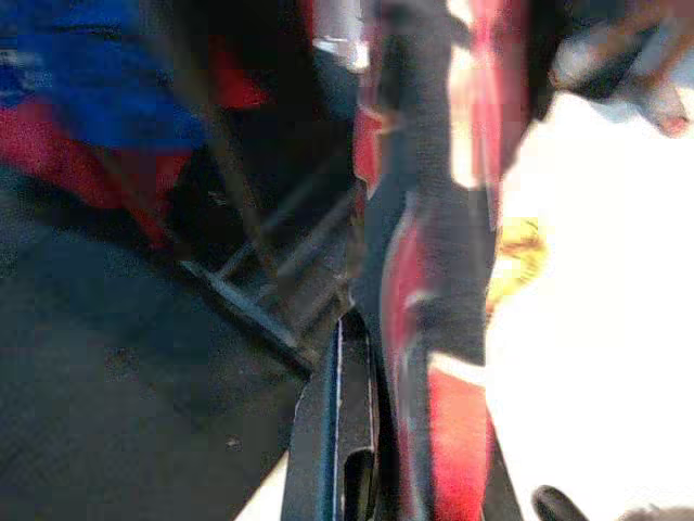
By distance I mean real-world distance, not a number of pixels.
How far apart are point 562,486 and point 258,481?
1.900 ft

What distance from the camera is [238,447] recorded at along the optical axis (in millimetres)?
889

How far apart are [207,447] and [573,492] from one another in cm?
71.2

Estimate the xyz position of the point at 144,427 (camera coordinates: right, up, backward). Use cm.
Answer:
(-42.7, -35.7, -92.1)

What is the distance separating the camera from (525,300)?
1000 mm

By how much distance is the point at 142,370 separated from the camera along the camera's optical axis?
3.234 ft

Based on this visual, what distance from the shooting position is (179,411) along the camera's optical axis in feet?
3.06

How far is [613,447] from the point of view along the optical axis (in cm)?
84.8

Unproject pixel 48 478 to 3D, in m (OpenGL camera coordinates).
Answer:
(-0.606, -0.447, -0.887)

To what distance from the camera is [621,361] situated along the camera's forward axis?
3.016 feet

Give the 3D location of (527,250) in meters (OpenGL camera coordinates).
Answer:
(0.435, 0.018, -1.061)

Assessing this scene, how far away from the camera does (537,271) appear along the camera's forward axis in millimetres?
1029

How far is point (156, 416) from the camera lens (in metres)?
0.93

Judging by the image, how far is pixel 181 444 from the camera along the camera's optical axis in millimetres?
899
